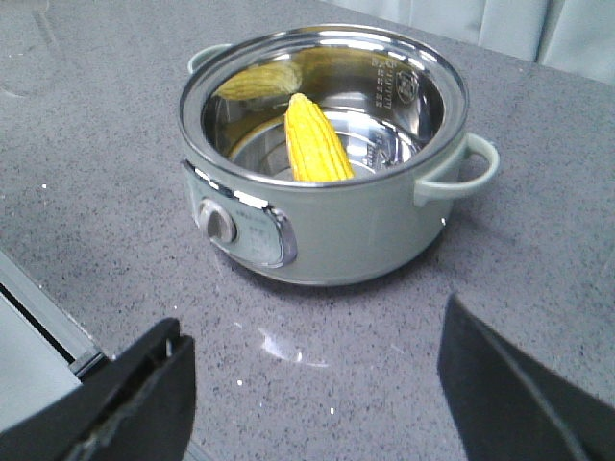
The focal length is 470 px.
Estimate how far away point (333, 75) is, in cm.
47.9
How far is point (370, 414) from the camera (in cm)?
34.6
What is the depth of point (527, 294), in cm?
40.9
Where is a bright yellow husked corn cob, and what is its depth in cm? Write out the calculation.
Location: (317, 154)
Endpoints: (286, 144), (335, 133)
Size in the image = sqrt((335 - 286)^2 + (144 - 133)^2) = 50 px
Real size ≈ 4.6 cm
Depth = focal length * real size / size in the image = 470 * 4.6 / 50 = 43.2 cm
